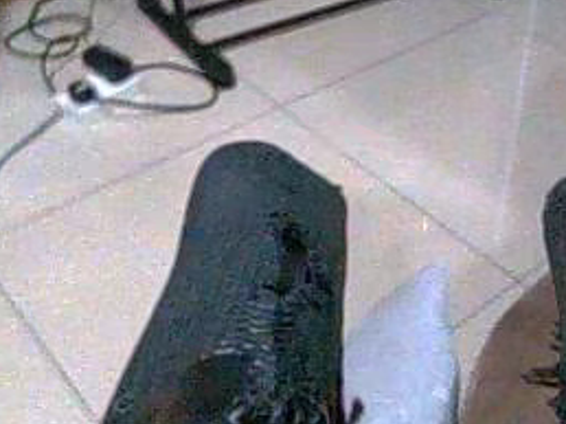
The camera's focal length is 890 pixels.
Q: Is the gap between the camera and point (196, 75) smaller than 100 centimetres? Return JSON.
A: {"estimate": false}
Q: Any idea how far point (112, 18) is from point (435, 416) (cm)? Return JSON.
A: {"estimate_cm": 132.3}
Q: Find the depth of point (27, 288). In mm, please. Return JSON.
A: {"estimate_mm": 1260}
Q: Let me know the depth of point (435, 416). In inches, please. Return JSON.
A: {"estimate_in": 25.9}
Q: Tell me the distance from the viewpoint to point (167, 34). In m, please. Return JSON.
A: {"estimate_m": 1.698}
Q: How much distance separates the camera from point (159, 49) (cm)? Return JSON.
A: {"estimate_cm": 168.6}
